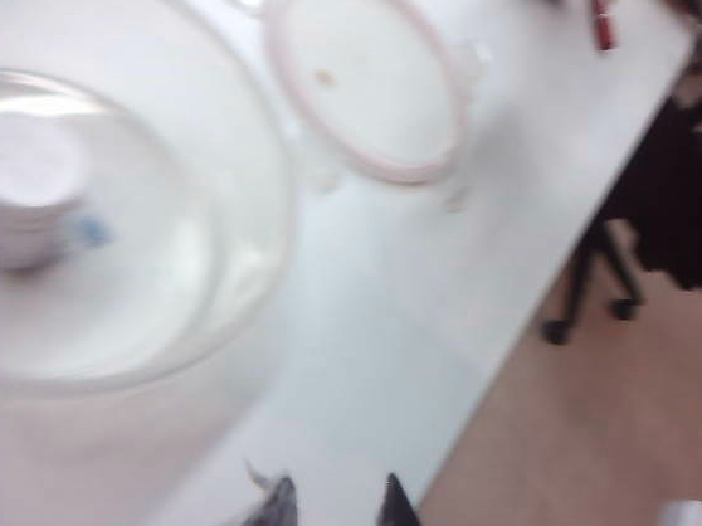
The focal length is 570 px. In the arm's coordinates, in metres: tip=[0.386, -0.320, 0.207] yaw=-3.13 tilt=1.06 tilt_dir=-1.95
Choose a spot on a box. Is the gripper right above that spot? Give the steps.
Box: pixel (174, 330)
Spot straight below the gripper: (122, 511)
Offset right in the image ≈ 0.005 m
Offset up in the image ≈ 0.073 m
Image right, in the arm's axes = (cos(yaw), sin(yaw)) = (cos(-3.13), sin(-3.13)) = (-1.000, -0.012)
Image up, in the arm's axes = (-sin(yaw), cos(yaw)) = (0.012, -1.000)
Move = offset right * image right + offset up * image up = 0.005 * (-1.000, -0.012) + 0.073 * (0.012, -1.000) = (-0.004, -0.073) m
Goal = tip + move = (0.386, -0.320) + (-0.004, -0.073) = (0.382, -0.393) m
Length of the move = sqrt((-0.004)^2 + (-0.073)^2) = 0.073 m
Lined up (within 0.02 m)? 0.073 >= 0.02, so no
